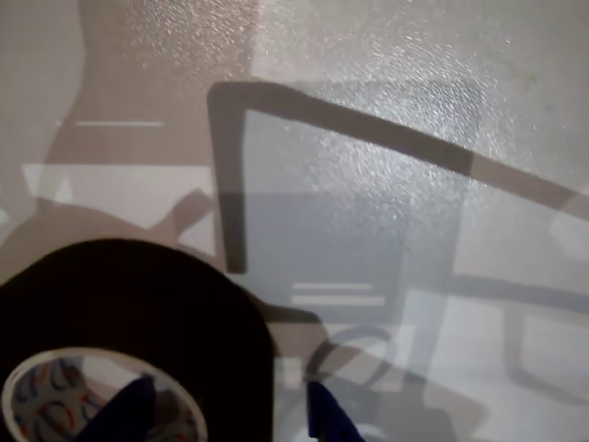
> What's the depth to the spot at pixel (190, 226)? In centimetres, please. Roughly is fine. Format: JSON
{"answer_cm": 9}
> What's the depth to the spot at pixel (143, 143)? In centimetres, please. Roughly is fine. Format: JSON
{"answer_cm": 8}
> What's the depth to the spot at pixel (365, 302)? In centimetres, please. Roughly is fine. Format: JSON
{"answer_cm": 9}
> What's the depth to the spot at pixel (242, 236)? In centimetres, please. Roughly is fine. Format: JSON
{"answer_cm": 9}
